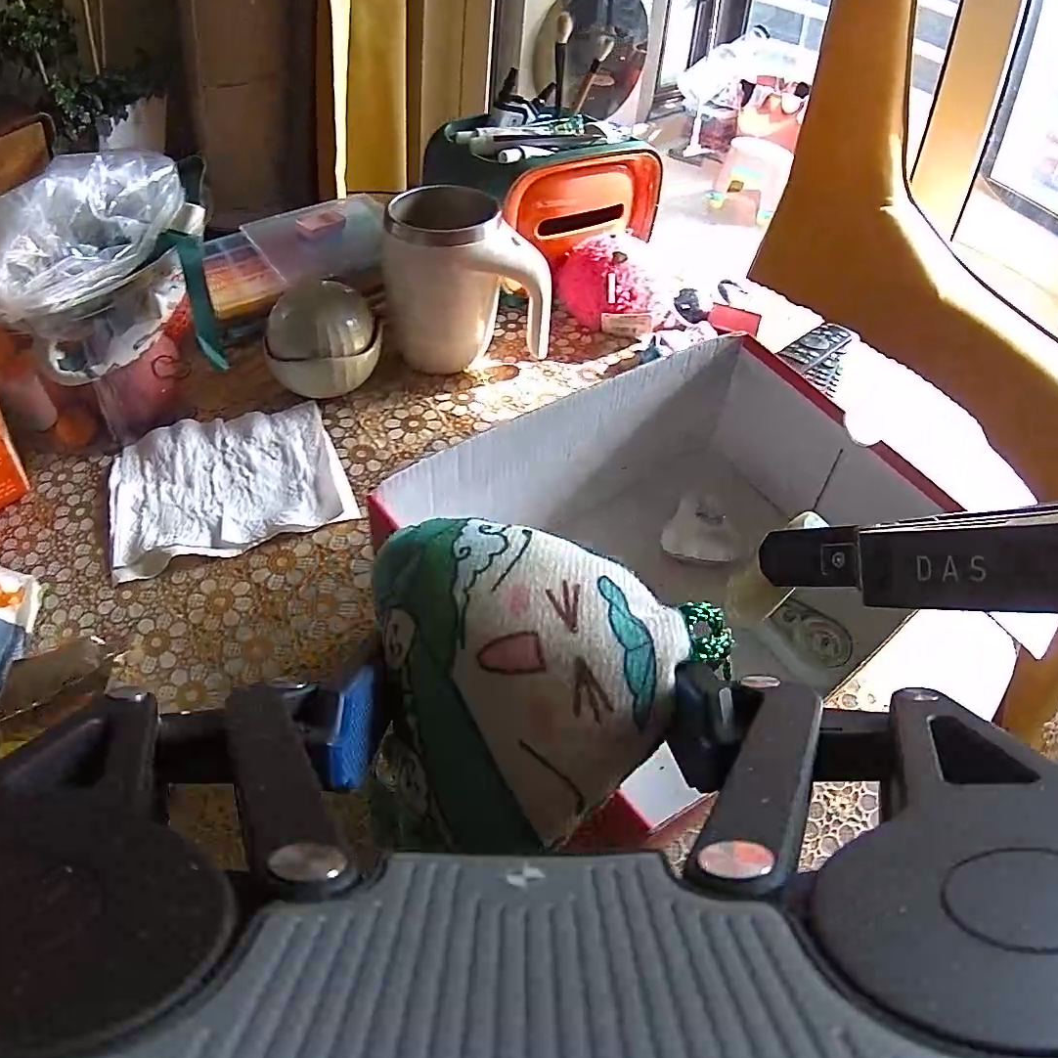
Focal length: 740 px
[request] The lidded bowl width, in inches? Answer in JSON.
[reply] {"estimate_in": 3.6}
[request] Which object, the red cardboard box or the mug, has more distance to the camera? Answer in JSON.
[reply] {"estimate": "mug"}
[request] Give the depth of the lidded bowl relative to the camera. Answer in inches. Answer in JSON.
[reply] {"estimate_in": 20.0}
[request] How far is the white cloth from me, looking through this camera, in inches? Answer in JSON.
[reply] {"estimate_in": 19.1}
